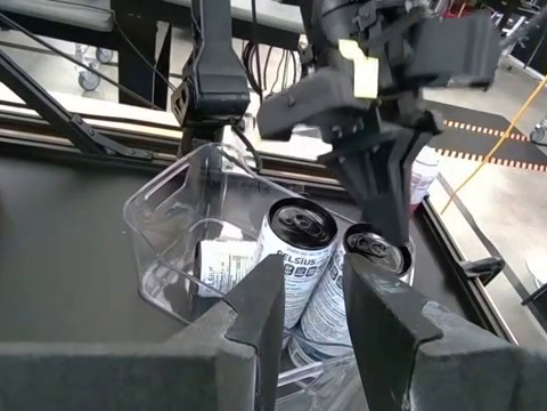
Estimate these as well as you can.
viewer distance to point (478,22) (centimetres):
20
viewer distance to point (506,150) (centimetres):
322
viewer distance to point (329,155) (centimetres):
25
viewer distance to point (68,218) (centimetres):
43
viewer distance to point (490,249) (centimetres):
195
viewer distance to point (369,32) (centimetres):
23
